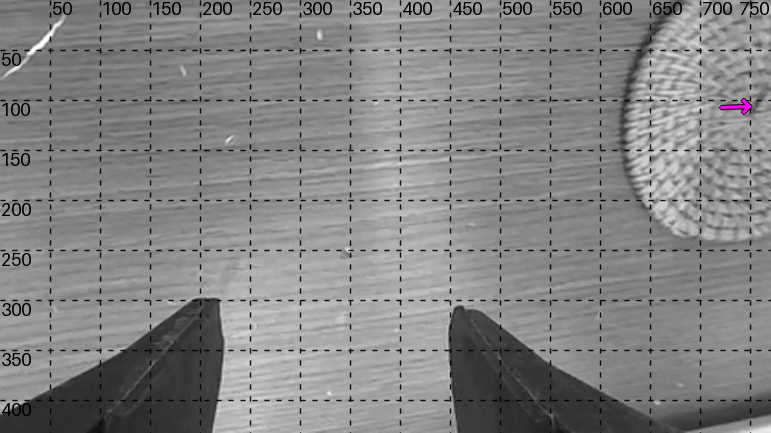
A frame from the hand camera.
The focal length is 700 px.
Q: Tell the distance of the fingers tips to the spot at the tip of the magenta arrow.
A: From the end effector fingertips to the spot at the tip of the magenta arrow it is 18.8cm.
